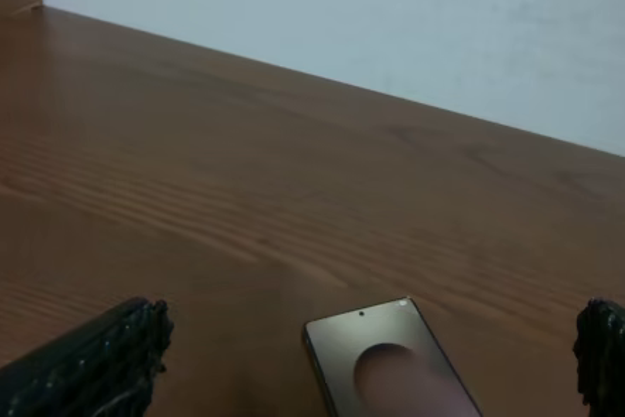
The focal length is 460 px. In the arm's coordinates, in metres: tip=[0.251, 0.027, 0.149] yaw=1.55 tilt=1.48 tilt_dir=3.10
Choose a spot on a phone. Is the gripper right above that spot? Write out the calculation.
Phone: pixel (388, 376)
Where the gripper would land: below the picture
Error right in the picture ≈ 0.041 m
Error up in the picture ≈ 0.093 m
Picture right, in the arm's axes = (cos(yaw), sin(yaw)) = (cos(1.55), sin(1.55)) = (0.021, 1.000)
Picture up, in the arm's axes = (-sin(yaw), cos(yaw)) = (-1.000, 0.021)
Move = error right × picture right + error up × picture up = 0.041 × (0.021, 1.000) + 0.093 × (-1.000, 0.021) = (-0.092, 0.043) m
Goal = tip + move = (0.251, 0.027) + (-0.092, 0.043) = (0.159, 0.070) m
Distance to move = √((-0.092)² + 0.043²) = 0.102 m
Lined up (within 0.02 m)? 0.102 ≥ 0.02, so no
